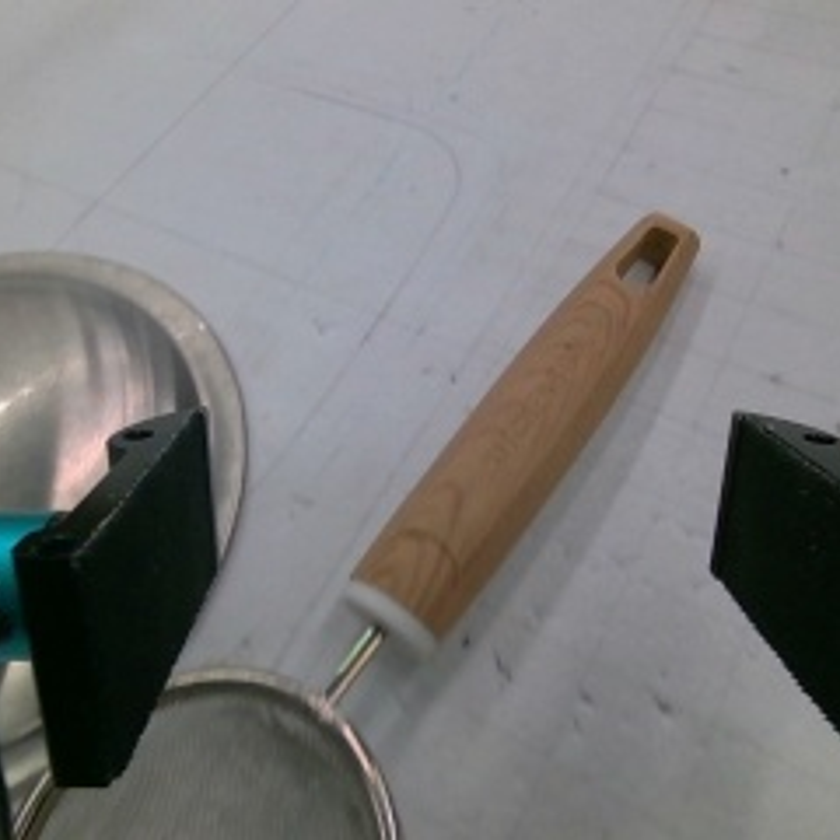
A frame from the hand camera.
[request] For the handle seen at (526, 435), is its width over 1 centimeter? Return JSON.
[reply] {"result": true}
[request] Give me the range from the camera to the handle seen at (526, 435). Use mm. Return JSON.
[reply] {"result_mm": 156}
